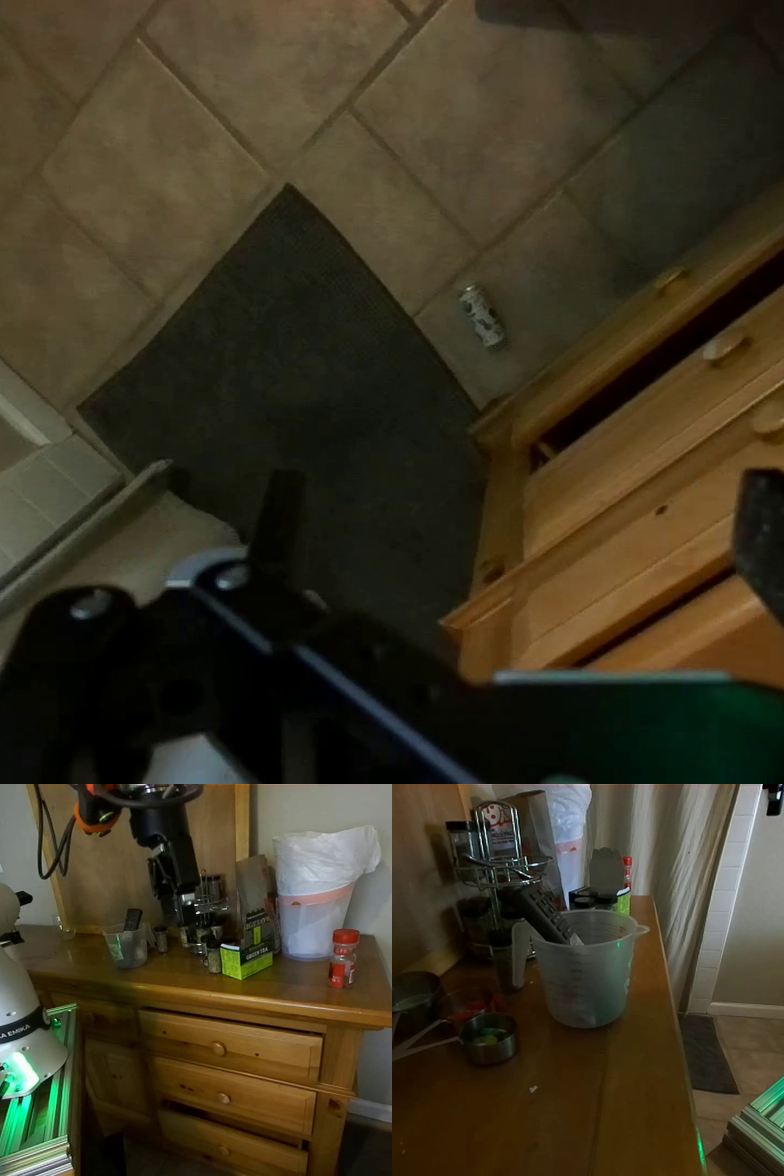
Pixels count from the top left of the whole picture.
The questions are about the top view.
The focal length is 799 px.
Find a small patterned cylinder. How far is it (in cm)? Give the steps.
Pixel: (481, 317)
Endpoints: (465, 287), (499, 348)
Apparent size = sqrt((499 - 465)^2 + (348 - 287)^2) = 70 px
True size: about 11.9 cm
Distance = focal length * true size / apparent size = 799 * 11.9 / 70 = 135.8 cm
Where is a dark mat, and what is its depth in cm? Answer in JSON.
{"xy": [326, 370], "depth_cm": 145.5}
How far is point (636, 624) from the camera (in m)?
0.570
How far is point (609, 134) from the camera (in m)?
1.239
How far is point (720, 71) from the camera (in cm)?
117.7
